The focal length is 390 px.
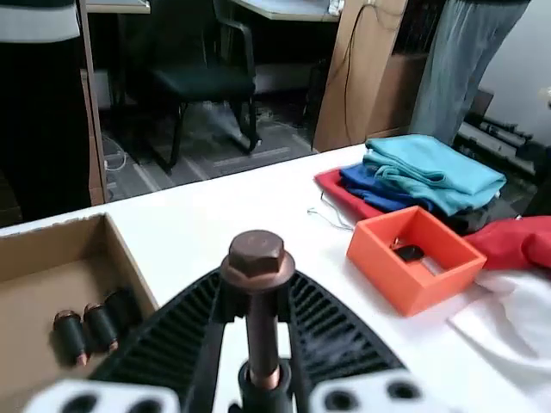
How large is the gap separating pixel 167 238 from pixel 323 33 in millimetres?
2370

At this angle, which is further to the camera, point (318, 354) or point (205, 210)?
point (205, 210)

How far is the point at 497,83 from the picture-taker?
238.1cm

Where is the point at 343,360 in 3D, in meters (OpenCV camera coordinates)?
(0.015, 0.034, 0.086)

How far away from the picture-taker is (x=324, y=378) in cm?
8.0

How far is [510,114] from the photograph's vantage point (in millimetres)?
2358

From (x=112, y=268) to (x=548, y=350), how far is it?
1.405 feet

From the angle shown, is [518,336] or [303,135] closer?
[518,336]

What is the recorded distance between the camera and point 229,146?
2049 millimetres

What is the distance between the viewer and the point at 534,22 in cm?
214.4

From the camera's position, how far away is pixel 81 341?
0.310 m

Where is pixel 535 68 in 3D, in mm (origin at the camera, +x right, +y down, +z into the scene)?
(1464, -780, 2195)

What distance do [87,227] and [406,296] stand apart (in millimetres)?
323

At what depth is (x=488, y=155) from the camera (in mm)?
2356

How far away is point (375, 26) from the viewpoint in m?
1.722

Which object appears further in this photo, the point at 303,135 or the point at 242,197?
the point at 303,135

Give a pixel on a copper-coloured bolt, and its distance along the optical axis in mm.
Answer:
(256,256), 117 mm

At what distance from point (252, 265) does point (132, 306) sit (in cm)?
26.4
